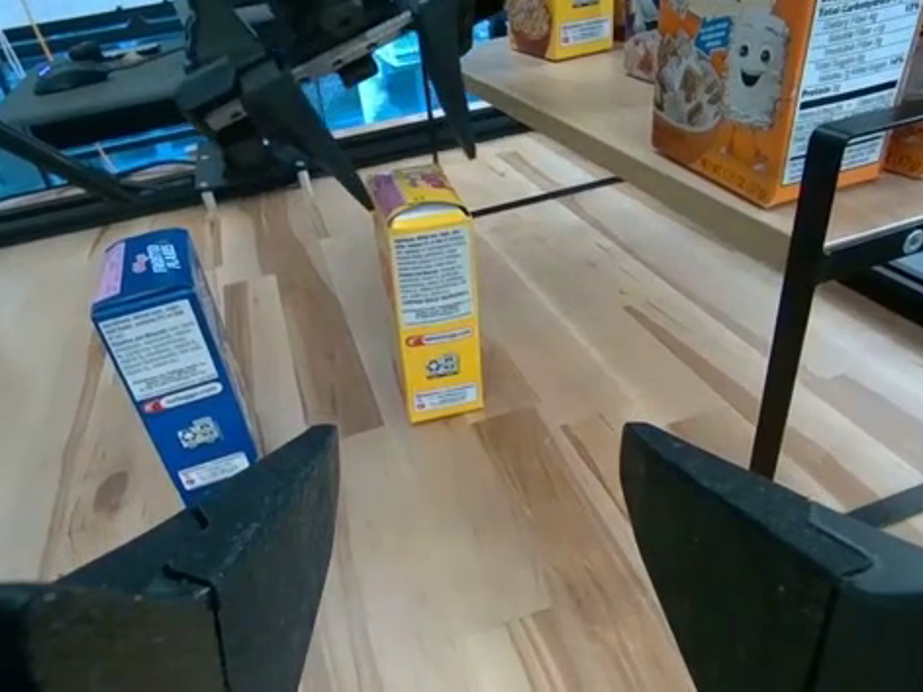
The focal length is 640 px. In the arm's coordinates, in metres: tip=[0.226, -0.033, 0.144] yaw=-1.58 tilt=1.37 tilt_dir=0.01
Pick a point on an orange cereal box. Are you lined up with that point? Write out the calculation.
Orange cereal box: at (561, 16)
Spot straight below the gripper: below the picture
Gap right in the picture ~ 0.078 m
Gap up in the picture ~ 0.364 m
Picture right, in the arm's axes = (cos(yaw), sin(yaw)) = (cos(-1.58), sin(-1.58)) = (-0.009, -1.000)
Picture up, in the arm's axes = (-sin(yaw), cos(yaw)) = (1.000, -0.009)
Move = gap right * picture right + gap up * picture up = 0.078 * (-0.009, -1.000) + 0.364 * (1.000, -0.009) = (0.363, -0.081) m
Target = tip + move = (0.226, -0.033) + (0.363, -0.081) = (0.589, -0.114) m
Distance to move = sqrt(0.363**2 + (-0.081)**2) = 0.372 m
Lined up (within 0.02 m)? 0.372 >= 0.02, so no
